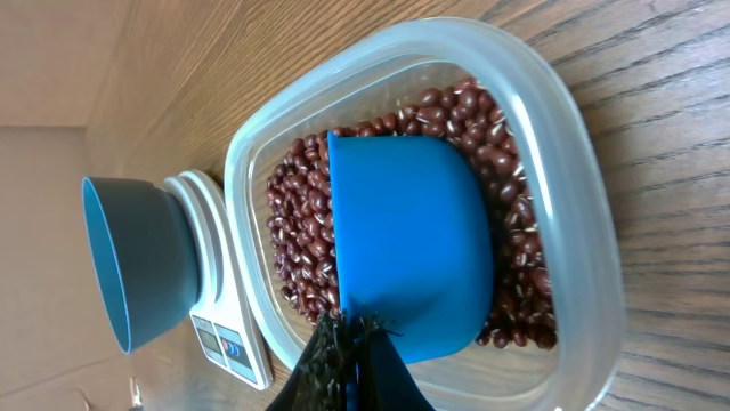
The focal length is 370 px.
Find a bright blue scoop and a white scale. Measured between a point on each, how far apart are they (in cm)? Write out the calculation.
Bright blue scoop: at (412, 228), depth ≈ 10.6 cm
White scale: at (229, 336), depth ≈ 36.6 cm
Difference across the image ≈ 19.2 cm
Depth difference = 36.6 − 10.6 = 26.0 cm
Distance = √(difference across the image² + depth difference²) = √(19.2² + 26.0²) = 32.3 cm
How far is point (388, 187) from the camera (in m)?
0.108
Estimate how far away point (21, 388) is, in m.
0.866
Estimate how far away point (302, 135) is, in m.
0.157
